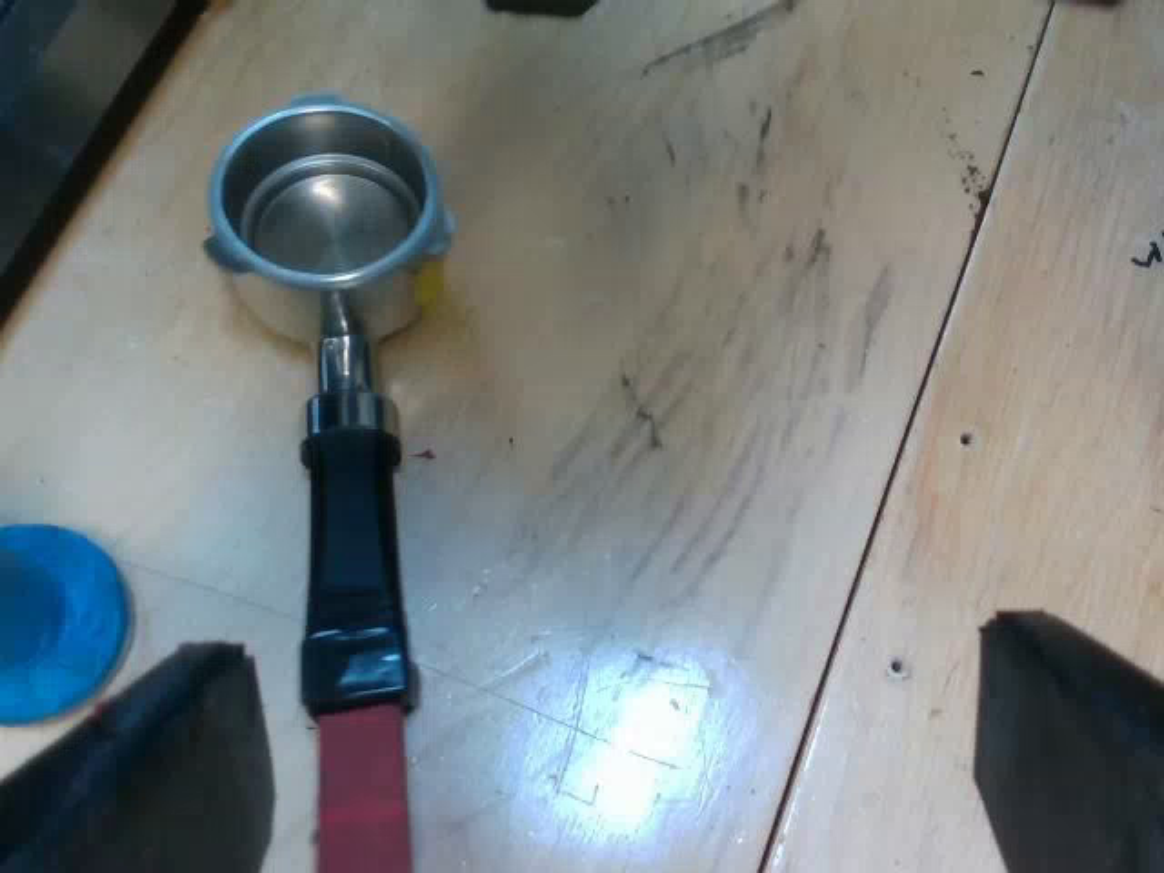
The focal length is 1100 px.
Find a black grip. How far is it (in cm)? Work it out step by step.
Position in the image: (353, 653)
Edge pixels: (356, 428), (356, 706)
Size in the image = 706 - 428 = 278 px
Real size: about 7.0 cm
Distance = focal length * real size / size in the image = 1100 * 7.0 / 278 = 27.7 cm
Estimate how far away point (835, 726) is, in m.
0.290
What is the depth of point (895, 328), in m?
0.331
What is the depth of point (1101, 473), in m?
0.318
